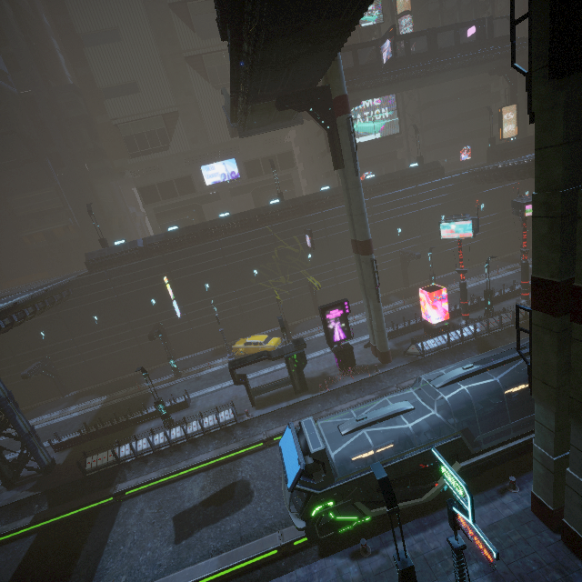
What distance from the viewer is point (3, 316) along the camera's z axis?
21.4 meters

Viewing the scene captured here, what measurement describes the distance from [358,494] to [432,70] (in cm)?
4102

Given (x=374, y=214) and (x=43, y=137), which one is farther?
(x=43, y=137)

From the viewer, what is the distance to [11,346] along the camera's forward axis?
3058 cm

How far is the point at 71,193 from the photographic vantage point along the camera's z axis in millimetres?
40719

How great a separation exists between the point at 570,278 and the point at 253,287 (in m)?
28.4

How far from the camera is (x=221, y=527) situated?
50.7ft

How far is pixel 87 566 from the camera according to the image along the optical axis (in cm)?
1526

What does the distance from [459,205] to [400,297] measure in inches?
560

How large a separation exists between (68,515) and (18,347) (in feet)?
68.6

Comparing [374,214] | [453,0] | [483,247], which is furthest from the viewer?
[453,0]

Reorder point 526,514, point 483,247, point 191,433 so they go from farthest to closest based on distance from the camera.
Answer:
point 483,247
point 191,433
point 526,514

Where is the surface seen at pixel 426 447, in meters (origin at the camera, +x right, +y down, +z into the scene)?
(5.53, 6.42, 11.91)

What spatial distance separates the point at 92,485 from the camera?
65.0ft

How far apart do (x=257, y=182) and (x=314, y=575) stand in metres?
44.4

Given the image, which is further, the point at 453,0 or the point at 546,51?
the point at 453,0

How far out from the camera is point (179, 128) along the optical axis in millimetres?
41500

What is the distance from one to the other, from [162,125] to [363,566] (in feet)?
166

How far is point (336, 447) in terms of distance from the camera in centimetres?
1334

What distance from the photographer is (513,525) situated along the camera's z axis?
1158 cm

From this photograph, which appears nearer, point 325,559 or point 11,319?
point 325,559

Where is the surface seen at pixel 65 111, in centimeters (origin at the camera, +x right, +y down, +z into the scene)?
(-3177, -2525, 4091)

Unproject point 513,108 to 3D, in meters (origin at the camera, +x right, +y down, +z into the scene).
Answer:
(29.82, -24.46, 39.03)
